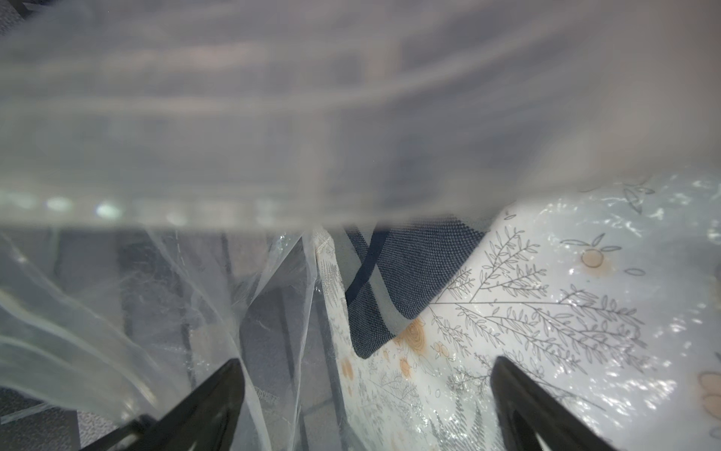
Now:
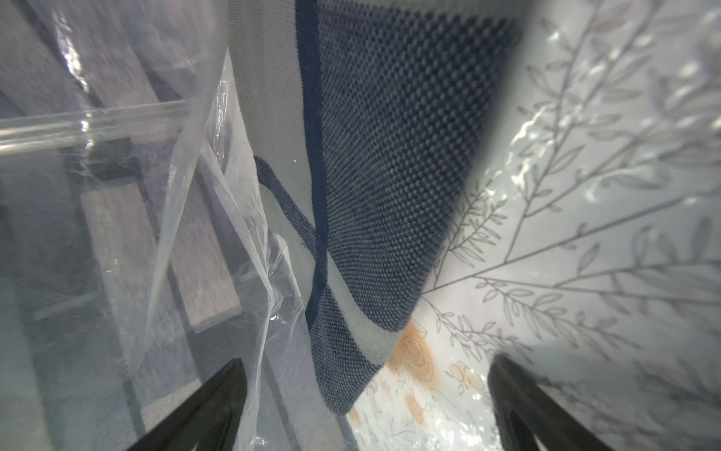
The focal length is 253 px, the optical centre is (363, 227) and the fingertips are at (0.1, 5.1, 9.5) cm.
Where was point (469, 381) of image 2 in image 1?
[442, 352]
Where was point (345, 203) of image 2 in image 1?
[399, 249]
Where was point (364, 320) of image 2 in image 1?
[393, 309]
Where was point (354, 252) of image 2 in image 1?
[396, 273]
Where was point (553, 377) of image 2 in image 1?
[478, 352]
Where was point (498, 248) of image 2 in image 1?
[468, 296]
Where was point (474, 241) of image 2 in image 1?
[459, 289]
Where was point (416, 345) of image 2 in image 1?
[417, 329]
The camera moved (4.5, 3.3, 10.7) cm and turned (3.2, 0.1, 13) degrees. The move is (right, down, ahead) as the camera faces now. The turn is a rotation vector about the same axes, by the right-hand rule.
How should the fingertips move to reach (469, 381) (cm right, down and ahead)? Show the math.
In image 1: (442, 352)
Lens distortion: small, but non-square pixels can throw off triangulation
Depth by eye ≈ 11.2 cm
Right of the camera ≈ 4.7 cm
Down from the camera ≈ 6.4 cm
From the fingertips = (right, down, depth) − fingertips = (4.7, 6.4, 11.2) − (0.1, 5.1, 9.5) = (4.6, 1.3, 1.7) cm
Between the fingers? no
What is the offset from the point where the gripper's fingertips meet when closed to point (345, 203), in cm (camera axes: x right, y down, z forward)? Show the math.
In image 1: (399, 249)
Lens distortion: small
Without the rotation = (399, 249) rotated by (-3.2, -0.1, -13) degrees = (404, 255)
Shift in x = 404 − 345 = 59 px
Pixels from centre = 404 − 363 = 41 px
Depth = (focal length × move right − pixels from centre × move ahead) ÷ shift = (253 × 4.5 − 41 × 10.7) ÷ 59 = (1138.5 − 438.7) ÷ 59 = 699.8 ÷ 59 = 11.9 cm
Right of the camera = (x − centre x) × depth ÷ focal length = (345 − 363) × 11.9 ÷ 253 = -0.8 cm
Down from the camera = (y − centre y) × depth ÷ focal length = (203 − 227) × 11.9 ÷ 253 = -1.1 cm
From the fingertips = (right, down, depth) − fingertips = (-0.8, -1.1, 11.9) − (0.1, 5.1, 9.5) = (-0.9, -6.2, 2.4) cm
Between the fingers? no
